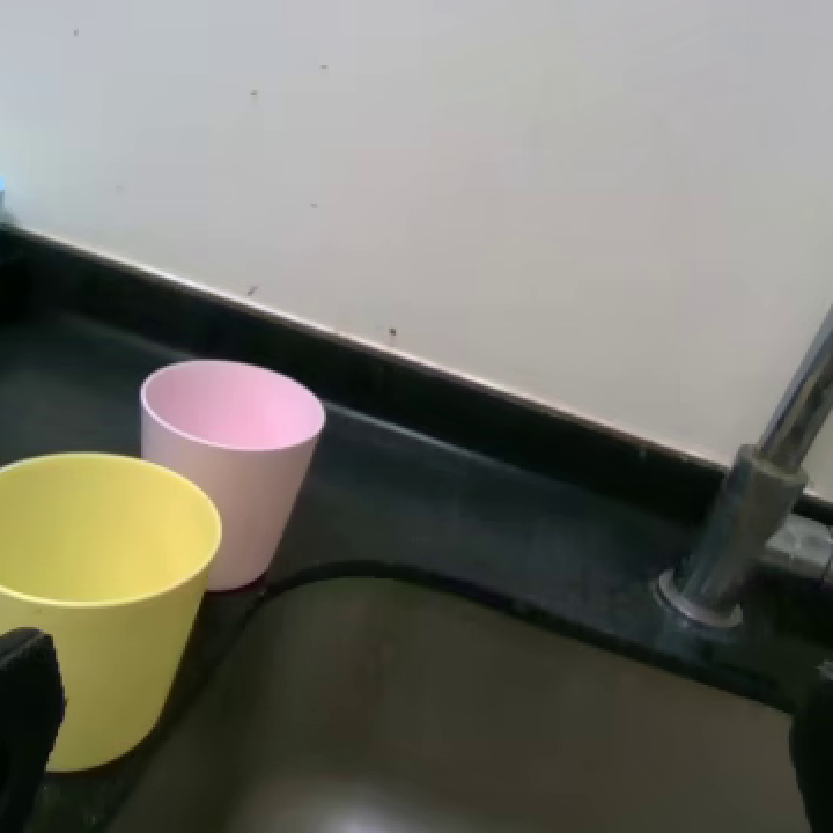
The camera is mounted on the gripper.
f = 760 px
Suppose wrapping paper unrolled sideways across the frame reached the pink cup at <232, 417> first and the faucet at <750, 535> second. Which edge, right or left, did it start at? left
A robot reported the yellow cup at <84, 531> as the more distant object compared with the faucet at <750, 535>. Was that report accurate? no
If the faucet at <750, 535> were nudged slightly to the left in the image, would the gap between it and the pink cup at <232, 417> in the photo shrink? yes
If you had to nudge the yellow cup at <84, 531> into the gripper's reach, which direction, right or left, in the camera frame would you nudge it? right
